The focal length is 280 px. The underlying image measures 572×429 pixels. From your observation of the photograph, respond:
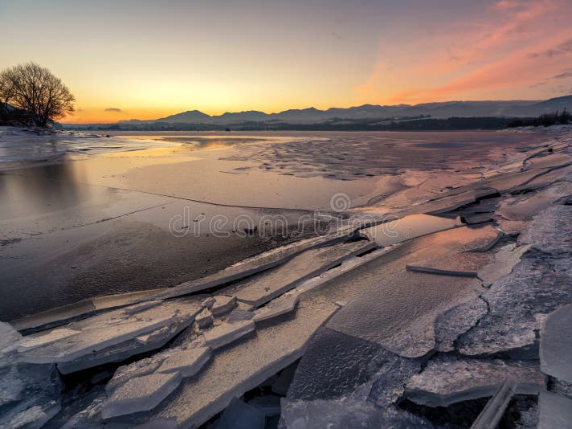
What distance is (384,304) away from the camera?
7.33 feet

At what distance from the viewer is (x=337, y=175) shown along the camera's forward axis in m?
8.96

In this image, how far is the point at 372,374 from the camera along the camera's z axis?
1.60m

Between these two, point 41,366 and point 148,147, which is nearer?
point 41,366

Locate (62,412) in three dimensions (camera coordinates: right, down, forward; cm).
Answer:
(-125, 110, 157)

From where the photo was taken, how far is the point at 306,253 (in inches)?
137

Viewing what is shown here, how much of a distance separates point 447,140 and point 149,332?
3310 centimetres

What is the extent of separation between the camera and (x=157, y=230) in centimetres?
434

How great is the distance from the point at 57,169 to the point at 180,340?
12119 mm

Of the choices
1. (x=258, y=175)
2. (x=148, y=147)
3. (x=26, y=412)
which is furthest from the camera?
(x=148, y=147)

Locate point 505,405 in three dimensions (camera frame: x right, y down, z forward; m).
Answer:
(1.00, 0.86, 1.25)

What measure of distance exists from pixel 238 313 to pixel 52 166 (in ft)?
44.1

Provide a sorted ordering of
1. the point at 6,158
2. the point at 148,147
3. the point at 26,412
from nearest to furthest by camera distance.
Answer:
1. the point at 26,412
2. the point at 6,158
3. the point at 148,147

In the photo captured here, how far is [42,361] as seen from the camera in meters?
1.85

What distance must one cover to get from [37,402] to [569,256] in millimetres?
4186

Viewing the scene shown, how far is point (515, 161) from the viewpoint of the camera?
10.7m

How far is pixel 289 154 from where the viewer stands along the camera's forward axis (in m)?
16.2

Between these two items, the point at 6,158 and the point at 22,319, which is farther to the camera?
the point at 6,158

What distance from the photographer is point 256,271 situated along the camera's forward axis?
122 inches

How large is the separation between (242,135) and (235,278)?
180ft

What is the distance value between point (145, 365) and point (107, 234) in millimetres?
3011

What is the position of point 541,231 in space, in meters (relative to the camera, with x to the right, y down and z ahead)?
(2.99, 0.20, 3.20)

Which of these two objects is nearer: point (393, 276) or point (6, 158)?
point (393, 276)
